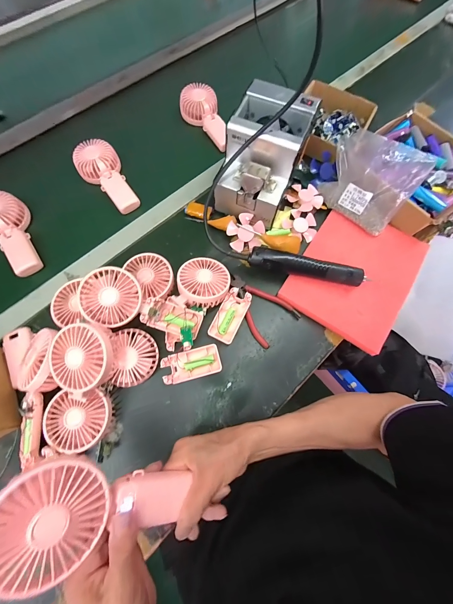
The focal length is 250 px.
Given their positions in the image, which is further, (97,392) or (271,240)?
(271,240)

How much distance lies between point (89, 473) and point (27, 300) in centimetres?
36.4

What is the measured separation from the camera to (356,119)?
562 millimetres

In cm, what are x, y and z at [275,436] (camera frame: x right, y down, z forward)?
(6.3, 17.3, 31.8)

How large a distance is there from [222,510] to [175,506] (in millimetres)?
52

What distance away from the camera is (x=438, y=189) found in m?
0.465

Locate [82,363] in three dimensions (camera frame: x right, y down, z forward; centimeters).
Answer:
(-18.7, 7.9, 32.0)

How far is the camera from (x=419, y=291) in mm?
657

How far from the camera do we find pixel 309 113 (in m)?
0.406

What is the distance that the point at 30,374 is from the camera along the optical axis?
34.2 cm

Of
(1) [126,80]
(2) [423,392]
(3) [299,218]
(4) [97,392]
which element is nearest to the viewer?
(4) [97,392]

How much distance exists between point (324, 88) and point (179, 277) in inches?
21.85

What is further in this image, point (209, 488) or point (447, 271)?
point (447, 271)

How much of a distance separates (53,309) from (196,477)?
12.95 inches

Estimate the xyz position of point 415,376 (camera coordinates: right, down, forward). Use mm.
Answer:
(425, 168, 558)

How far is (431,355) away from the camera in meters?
0.653

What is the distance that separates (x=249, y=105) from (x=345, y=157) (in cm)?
20.2

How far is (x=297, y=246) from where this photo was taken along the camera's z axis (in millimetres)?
471

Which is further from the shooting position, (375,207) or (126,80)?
(126,80)

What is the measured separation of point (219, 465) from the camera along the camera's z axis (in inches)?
10.95

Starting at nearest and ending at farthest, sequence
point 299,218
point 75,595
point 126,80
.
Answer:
1. point 75,595
2. point 299,218
3. point 126,80

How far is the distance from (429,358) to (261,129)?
2.224 feet

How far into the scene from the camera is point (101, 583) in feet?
0.709
